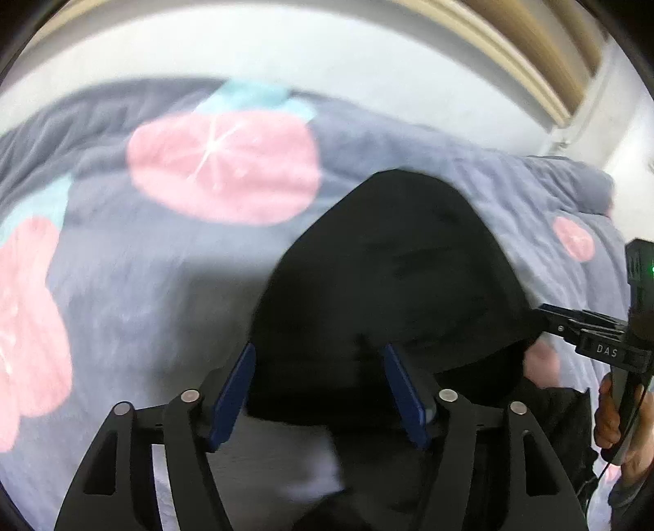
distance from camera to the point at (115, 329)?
approx. 12 cm
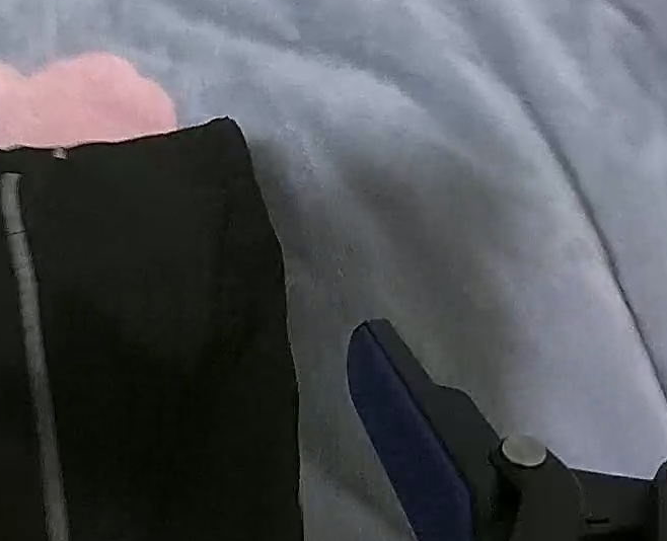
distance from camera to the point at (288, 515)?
approx. 20 cm
